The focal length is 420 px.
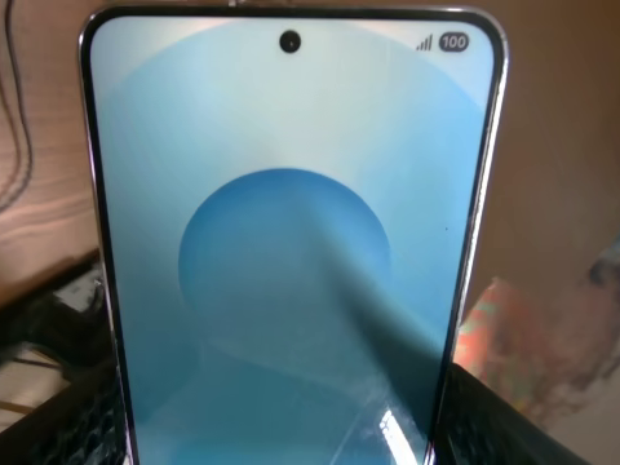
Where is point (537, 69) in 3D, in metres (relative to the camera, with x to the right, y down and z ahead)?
(0.396, -0.285, 0.753)

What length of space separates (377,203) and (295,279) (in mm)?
22

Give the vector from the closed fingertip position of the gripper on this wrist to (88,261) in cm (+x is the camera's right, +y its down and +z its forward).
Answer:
(-31.1, 0.8, 48.6)

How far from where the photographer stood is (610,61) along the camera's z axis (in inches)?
28.77

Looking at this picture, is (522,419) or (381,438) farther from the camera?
(381,438)

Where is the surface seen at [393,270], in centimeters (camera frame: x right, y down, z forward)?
(1.6, 0.8, 8.4)

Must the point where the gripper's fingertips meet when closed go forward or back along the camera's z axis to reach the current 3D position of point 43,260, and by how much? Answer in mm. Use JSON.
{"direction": "forward", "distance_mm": 387}

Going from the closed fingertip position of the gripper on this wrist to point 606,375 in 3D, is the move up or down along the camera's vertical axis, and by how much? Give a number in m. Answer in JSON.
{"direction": "down", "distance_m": 0.643}

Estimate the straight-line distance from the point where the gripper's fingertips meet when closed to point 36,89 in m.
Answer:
0.40

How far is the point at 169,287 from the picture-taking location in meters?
0.08

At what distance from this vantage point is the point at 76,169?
1.533ft

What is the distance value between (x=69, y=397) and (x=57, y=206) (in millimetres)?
472

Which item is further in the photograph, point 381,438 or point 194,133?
point 381,438

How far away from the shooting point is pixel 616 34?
0.72m

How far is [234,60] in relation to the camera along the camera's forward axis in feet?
0.23

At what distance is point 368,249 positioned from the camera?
83 mm

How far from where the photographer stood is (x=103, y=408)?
0.07 meters

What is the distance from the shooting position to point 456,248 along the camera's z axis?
8.3 centimetres

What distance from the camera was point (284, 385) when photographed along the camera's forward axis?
3.57 inches

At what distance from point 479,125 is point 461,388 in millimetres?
48

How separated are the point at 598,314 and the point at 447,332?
257.2cm

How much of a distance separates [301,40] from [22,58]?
37.6 centimetres

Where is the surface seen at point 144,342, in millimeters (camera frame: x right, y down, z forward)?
(-35, 23, 86)

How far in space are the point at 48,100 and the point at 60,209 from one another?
14.1 centimetres
